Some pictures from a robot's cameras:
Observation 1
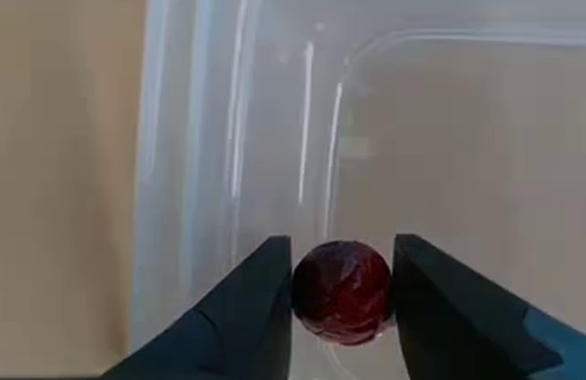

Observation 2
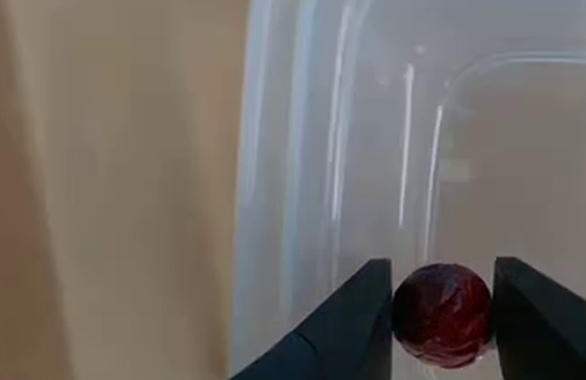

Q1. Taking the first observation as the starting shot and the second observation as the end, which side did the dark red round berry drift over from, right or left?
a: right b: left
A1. b

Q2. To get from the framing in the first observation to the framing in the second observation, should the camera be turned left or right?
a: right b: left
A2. b

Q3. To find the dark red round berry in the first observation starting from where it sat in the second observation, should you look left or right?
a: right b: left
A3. b

